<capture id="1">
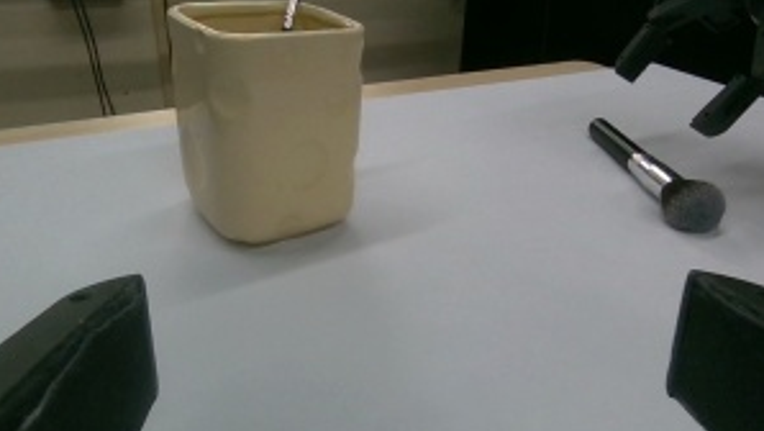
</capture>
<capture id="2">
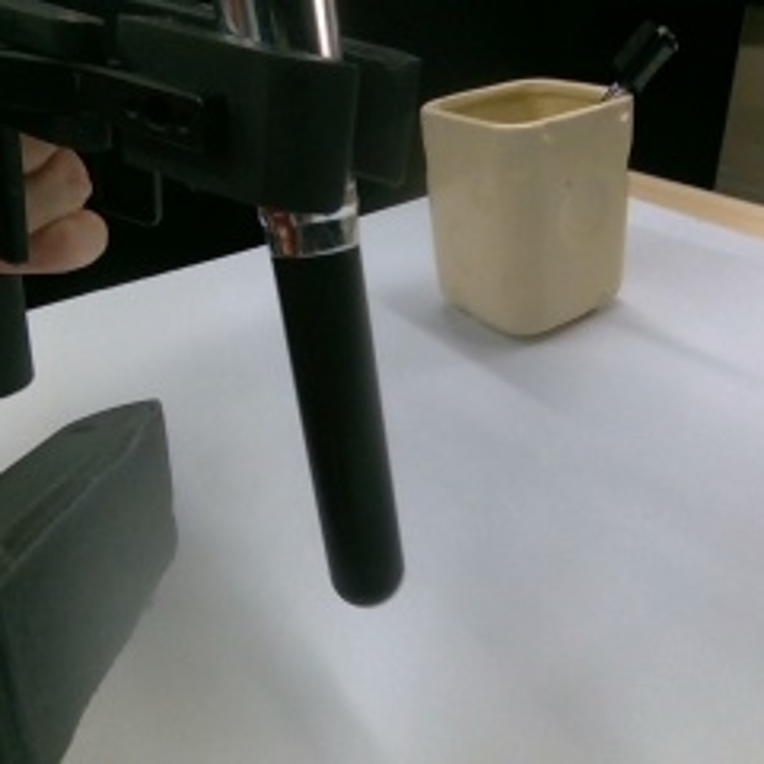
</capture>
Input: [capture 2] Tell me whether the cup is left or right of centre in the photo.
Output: right
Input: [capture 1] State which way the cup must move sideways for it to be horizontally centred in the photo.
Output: right
